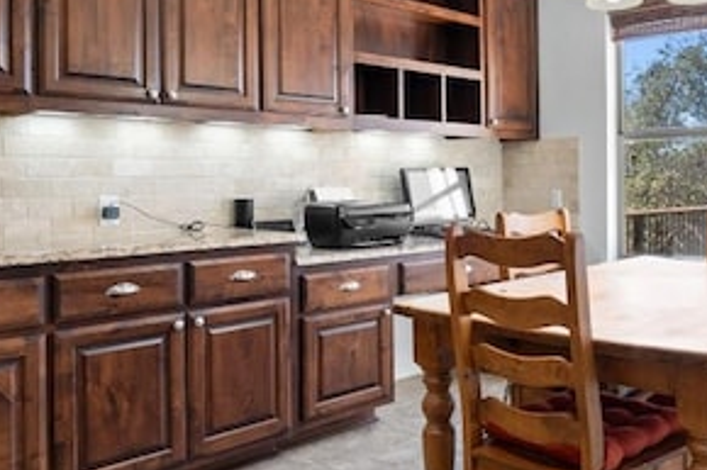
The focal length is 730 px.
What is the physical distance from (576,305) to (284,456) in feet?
6.49

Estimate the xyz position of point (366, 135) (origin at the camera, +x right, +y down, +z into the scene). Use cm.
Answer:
(10, -56, 413)

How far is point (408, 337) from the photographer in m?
4.25

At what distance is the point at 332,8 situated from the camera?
140 inches

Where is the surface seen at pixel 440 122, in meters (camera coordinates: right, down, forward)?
(0.49, -0.62, 4.03)

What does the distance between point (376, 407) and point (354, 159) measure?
1.32 meters

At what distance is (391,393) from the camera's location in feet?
11.8

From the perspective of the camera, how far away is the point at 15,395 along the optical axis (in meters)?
2.59

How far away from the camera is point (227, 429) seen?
3.05 metres

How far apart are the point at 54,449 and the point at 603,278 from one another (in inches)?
74.6

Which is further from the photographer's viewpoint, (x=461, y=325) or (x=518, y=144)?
(x=518, y=144)

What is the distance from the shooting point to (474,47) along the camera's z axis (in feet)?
14.0

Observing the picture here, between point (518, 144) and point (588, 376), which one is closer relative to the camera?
point (588, 376)

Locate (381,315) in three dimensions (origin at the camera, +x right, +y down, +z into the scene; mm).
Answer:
(154, 370, 3503)

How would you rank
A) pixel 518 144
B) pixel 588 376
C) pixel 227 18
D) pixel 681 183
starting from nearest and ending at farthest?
pixel 588 376
pixel 227 18
pixel 681 183
pixel 518 144

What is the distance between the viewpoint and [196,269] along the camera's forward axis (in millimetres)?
2934

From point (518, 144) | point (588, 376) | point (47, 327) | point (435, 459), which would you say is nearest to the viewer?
point (588, 376)

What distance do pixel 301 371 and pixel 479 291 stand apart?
157 centimetres

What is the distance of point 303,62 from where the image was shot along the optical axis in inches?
136

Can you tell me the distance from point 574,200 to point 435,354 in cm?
253

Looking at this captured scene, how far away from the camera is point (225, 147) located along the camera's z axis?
12.0ft

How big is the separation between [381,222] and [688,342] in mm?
2145

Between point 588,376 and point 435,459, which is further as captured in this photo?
point 435,459
